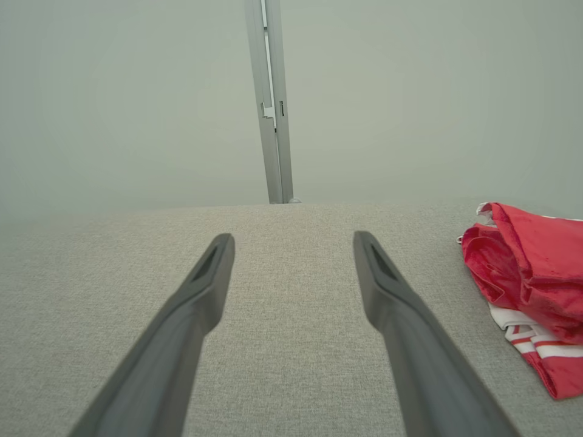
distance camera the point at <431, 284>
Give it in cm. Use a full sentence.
Seen from the camera, the point at <431, 284> lies at a depth of 30.3 centimetres.

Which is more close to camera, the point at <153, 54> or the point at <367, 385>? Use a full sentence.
Looking at the point at <153, 54> and the point at <367, 385>, the camera sits closer to the point at <367, 385>.

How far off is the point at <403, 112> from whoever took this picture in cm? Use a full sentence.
The z-distance from the camera to the point at <403, 112> is 71.4 centimetres.

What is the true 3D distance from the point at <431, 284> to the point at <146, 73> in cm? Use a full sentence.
Taking depth into account, the point at <431, 284> and the point at <146, 73> are 77.0 centimetres apart.

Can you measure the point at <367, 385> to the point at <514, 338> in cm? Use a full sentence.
As the crow flies, the point at <367, 385> to the point at <514, 338> is 12.5 centimetres.

